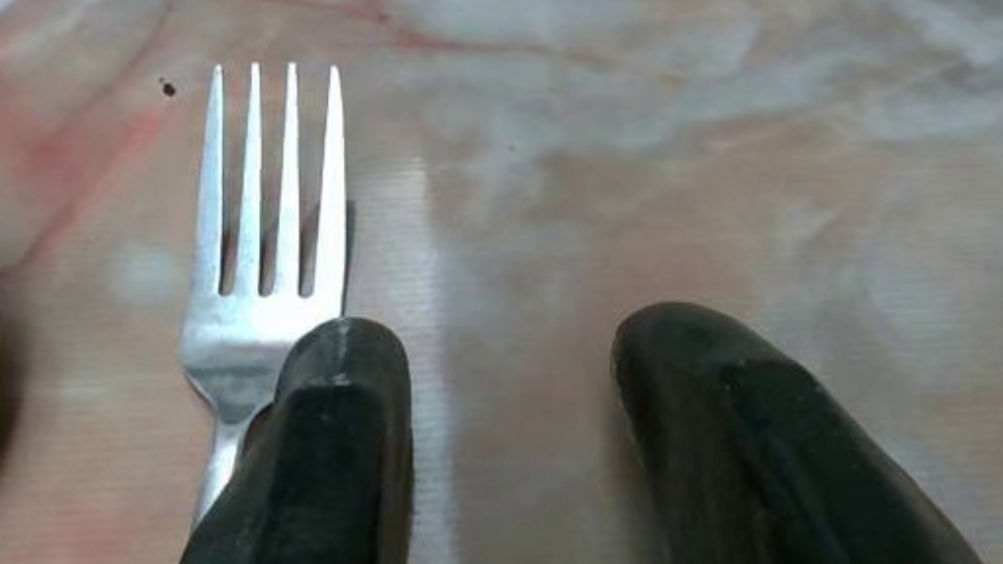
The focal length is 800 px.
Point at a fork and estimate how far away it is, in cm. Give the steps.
Pixel: (240, 329)
Opposite edges: (192, 287), (343, 304)
Size in pixels = √((343 - 192)² + (304 - 287)²) = 152 px
Physical size ≈ 2.3 cm
Distance from the camera = focal length · physical size / size in pixels = 800 · 2.3 / 152 = 12.1 cm
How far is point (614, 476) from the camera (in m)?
0.102
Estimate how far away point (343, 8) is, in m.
0.154
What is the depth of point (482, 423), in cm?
10.6
